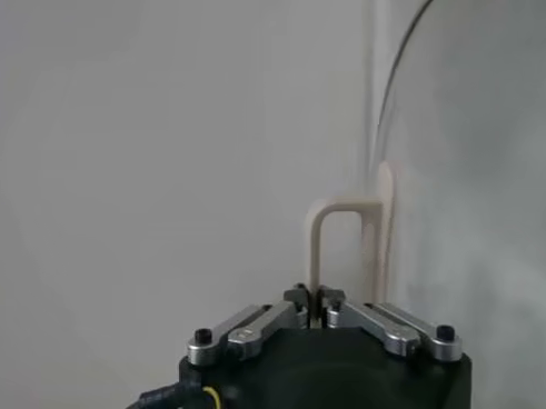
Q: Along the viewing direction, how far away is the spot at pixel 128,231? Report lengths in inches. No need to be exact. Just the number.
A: 24
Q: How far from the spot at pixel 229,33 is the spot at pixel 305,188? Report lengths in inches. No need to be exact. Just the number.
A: 10
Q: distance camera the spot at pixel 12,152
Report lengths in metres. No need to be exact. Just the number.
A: 0.58
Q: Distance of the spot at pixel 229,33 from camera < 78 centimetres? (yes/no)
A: Yes
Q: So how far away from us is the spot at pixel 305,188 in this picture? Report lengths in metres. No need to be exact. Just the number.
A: 0.57
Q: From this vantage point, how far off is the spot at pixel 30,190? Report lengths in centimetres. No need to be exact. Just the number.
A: 59
